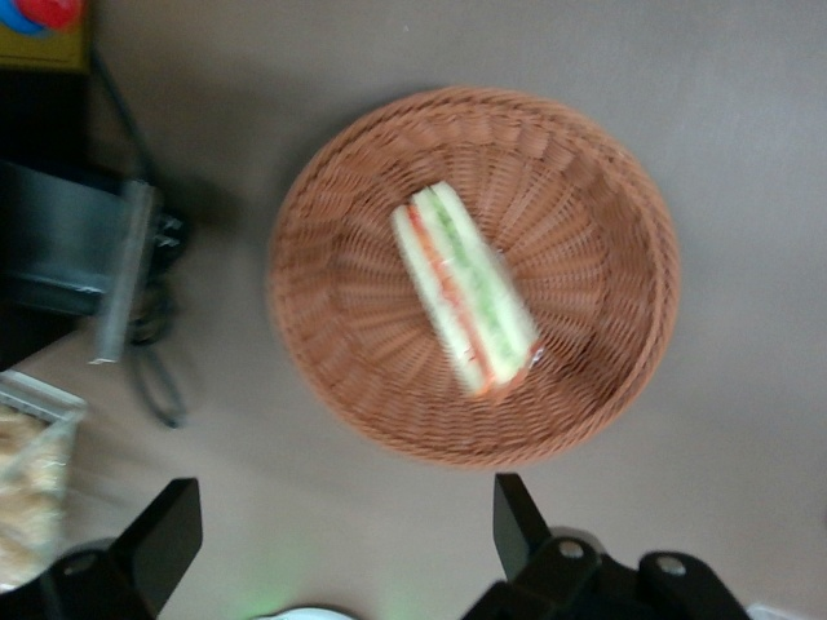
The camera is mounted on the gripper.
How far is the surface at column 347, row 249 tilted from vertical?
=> 87°
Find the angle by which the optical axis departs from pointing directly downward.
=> 24°
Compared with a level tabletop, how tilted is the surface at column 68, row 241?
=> 17°
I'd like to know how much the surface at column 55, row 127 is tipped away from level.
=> 87°
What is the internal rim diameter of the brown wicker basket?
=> 27.4 centimeters
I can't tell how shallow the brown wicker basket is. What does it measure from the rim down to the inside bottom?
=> 4.0 centimeters
